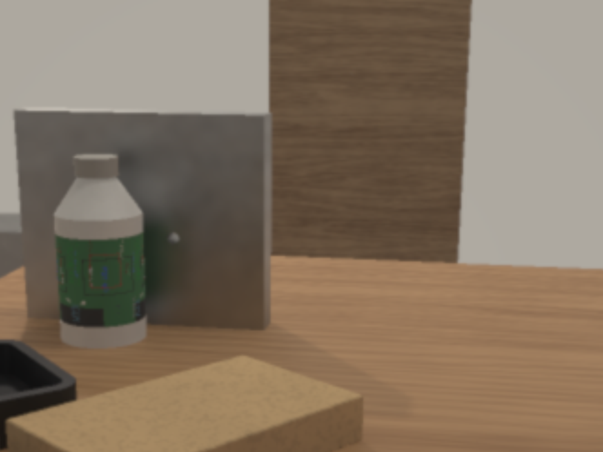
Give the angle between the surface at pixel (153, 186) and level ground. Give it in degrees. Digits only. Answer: 90
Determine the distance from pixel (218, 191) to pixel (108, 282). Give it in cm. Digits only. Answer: 10.5
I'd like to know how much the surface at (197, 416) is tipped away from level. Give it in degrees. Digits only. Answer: 0
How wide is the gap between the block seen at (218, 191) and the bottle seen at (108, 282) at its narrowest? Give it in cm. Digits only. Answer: 0.5
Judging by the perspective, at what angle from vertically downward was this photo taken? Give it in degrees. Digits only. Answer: 80
